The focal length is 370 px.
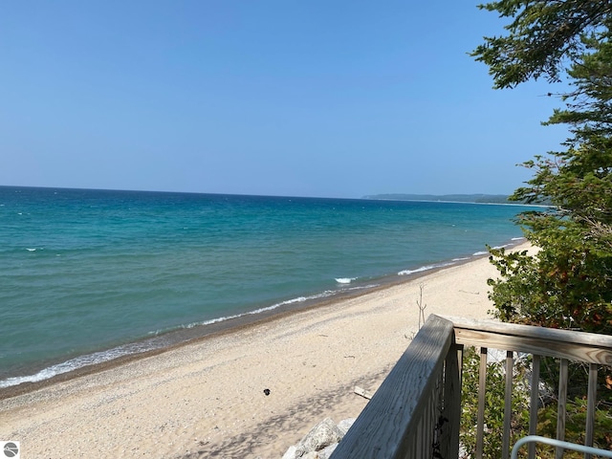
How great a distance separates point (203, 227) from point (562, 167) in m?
39.2

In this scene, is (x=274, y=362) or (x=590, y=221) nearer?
(x=590, y=221)

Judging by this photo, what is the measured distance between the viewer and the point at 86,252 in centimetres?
2234

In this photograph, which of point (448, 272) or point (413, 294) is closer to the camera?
point (413, 294)

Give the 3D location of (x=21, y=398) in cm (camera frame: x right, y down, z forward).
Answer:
(-559, 332, 736)

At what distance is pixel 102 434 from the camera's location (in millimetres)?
5793

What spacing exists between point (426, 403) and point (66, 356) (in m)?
10.6

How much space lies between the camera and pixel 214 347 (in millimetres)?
9656

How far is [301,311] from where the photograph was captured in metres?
12.8

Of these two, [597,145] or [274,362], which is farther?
[274,362]

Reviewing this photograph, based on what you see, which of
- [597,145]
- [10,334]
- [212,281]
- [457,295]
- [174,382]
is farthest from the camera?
[212,281]

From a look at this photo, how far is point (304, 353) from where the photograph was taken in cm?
866

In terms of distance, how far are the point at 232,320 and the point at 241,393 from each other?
213 inches

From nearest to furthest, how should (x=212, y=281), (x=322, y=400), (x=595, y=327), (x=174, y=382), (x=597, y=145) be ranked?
(x=595, y=327), (x=597, y=145), (x=322, y=400), (x=174, y=382), (x=212, y=281)

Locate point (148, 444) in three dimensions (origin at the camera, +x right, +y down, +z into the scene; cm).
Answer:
(-226, 309, 538)

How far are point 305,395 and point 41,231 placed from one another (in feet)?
113

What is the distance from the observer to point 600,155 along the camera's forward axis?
3467 mm

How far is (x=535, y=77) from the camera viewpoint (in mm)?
5203

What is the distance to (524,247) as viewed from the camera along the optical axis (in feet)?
88.6

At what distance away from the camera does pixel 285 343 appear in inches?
370

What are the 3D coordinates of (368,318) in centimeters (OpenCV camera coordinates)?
(187, 267, 1117)

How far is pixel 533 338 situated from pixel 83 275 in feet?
60.7

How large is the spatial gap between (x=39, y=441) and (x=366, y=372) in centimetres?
556
